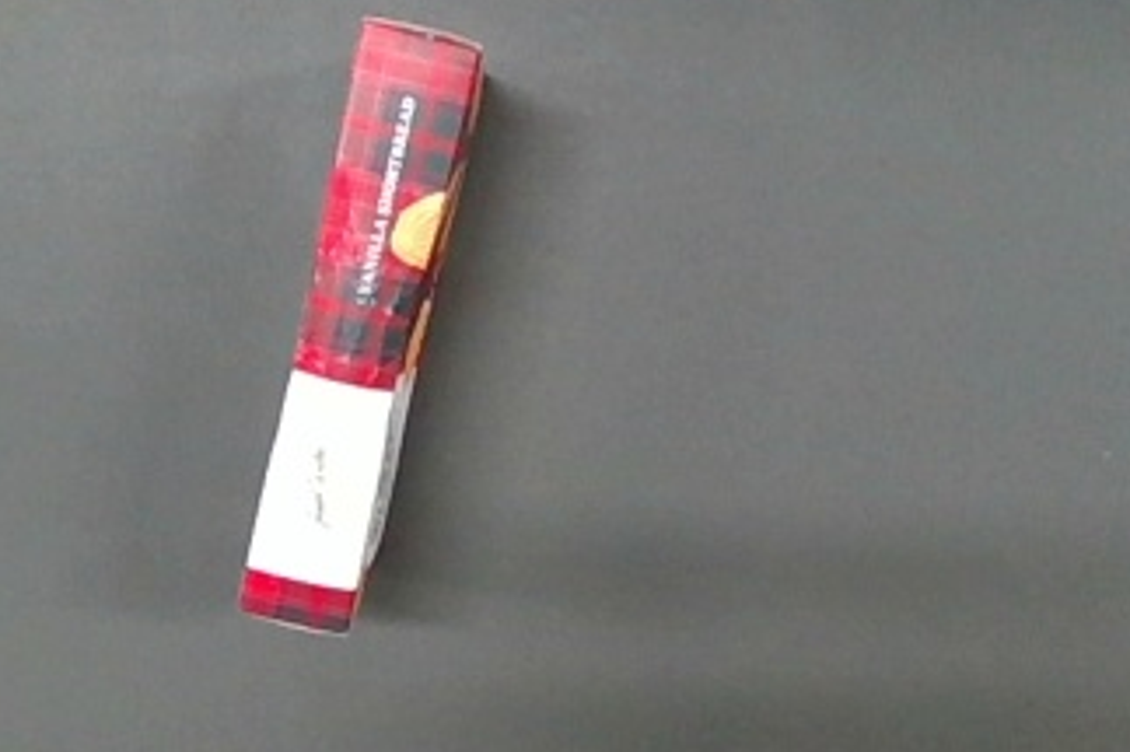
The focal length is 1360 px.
(1) Sweeping sideways from the photo's centre, which direction gets you to the box at pixel <369, 330> before you hit the edge, right or left?
A) left
B) right
Solution: A
(2) If the box at pixel <369, 330> were nudged toward the picture's centre line, which way would it travel, right or left?
A) left
B) right
Solution: B
